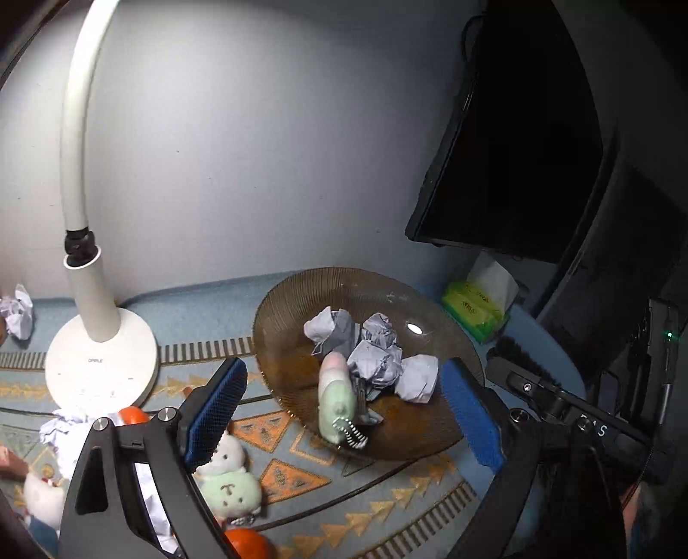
Tell me the distance from the viewpoint to the green tissue pack at x=473, y=308. [metres] Tell me briefly. -> Roughly 0.472 metres.
Tell me the distance from the viewpoint to the three-part plush toy at x=338, y=398. [metres] Tell me briefly. -> Roughly 0.201 metres.
Tell me the distance from the viewpoint to point x=203, y=376. [metres] Tell me briefly. -> Roughly 0.249 metres.
